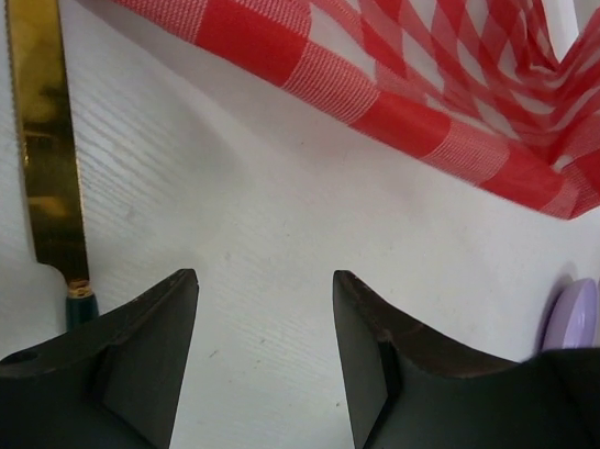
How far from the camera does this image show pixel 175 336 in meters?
0.119

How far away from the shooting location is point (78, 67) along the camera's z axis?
0.139 meters

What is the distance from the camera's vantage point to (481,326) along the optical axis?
0.400 m

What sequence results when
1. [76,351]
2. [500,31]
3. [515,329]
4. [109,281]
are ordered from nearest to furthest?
[76,351], [109,281], [500,31], [515,329]

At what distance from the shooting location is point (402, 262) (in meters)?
0.292

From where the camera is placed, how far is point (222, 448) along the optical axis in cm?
20.2

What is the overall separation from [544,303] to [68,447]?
59.3 cm

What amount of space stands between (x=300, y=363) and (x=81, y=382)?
0.596ft

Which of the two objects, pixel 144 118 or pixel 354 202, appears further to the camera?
pixel 354 202

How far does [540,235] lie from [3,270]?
0.517 m

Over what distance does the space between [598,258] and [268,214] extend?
2.457ft

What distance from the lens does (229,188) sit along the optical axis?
0.187 m

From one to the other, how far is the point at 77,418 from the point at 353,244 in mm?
202

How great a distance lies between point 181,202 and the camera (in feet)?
0.563

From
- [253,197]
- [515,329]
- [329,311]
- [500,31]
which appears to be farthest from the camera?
[515,329]

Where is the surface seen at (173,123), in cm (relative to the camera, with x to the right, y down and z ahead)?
(-4.9, -3.9, 16.5)

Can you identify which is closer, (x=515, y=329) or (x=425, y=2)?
(x=425, y=2)

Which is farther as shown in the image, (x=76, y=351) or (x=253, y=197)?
(x=253, y=197)

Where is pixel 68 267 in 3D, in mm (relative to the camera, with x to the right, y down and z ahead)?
(-78, 14, 141)

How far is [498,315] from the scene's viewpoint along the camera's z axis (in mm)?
428

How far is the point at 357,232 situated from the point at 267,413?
11.2 centimetres

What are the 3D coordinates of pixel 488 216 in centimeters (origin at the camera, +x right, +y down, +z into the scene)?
(16.4, -0.7, 37.9)

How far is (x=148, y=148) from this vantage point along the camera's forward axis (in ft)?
0.523
